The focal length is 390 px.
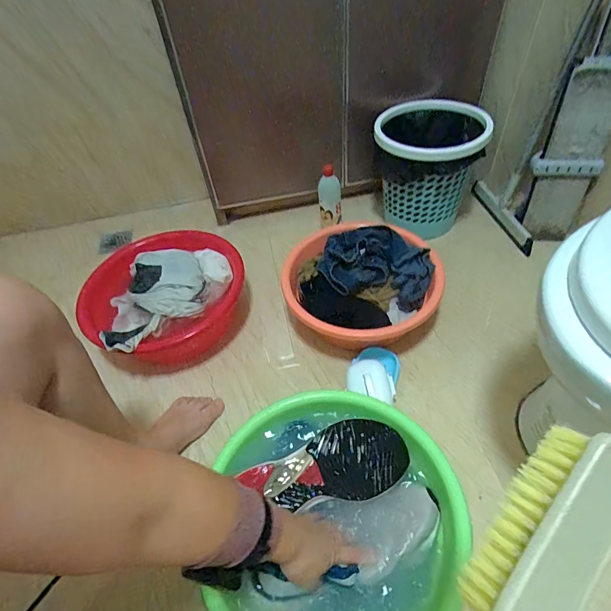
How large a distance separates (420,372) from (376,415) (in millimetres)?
199

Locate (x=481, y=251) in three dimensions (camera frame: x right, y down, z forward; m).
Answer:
(0.442, -0.134, 0.973)

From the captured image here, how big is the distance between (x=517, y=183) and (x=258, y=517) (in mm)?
984

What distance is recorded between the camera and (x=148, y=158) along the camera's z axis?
3.317 ft

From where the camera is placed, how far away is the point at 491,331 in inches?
33.52

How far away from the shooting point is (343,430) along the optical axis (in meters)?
0.595

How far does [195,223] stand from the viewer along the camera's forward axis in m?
1.286

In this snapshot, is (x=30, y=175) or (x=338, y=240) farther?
(x=30, y=175)

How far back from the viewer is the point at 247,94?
70.3cm

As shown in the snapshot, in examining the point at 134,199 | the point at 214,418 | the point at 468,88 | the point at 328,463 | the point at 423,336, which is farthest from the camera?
the point at 134,199

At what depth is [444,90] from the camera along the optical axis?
40.75 inches

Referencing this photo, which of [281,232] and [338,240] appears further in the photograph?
[281,232]

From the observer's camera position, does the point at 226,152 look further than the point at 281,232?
No

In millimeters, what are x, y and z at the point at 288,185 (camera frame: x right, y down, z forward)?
(-48, -347, 1118)

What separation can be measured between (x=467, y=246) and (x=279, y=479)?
0.744m

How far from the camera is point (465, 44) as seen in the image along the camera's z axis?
94.8 centimetres

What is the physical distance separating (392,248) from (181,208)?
73.0 centimetres

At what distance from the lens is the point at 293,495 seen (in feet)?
1.824

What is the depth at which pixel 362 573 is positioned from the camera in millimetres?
519

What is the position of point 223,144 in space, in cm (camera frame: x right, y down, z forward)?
(-19.4, -38.0, 91.5)

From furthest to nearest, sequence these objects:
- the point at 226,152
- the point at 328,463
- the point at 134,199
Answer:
the point at 134,199 > the point at 226,152 > the point at 328,463

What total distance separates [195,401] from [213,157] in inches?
23.57

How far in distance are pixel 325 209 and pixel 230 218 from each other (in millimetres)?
348
